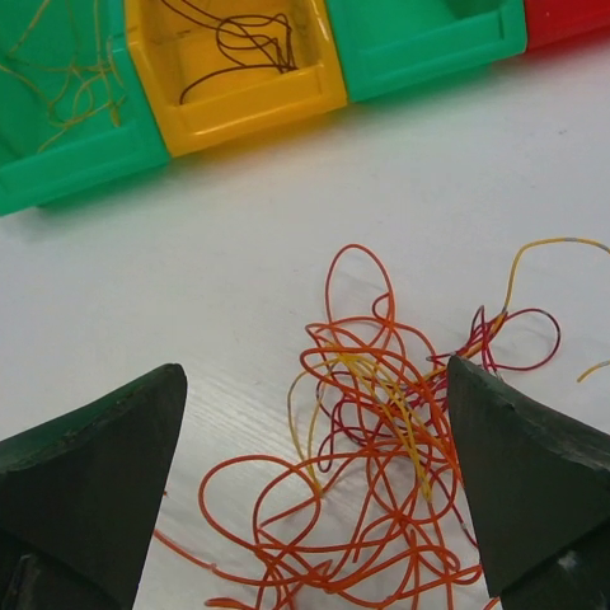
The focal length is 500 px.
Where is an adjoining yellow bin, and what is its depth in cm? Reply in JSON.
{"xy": [234, 69], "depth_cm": 38.9}
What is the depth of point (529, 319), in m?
0.259
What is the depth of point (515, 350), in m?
0.252
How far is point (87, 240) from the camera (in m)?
0.332
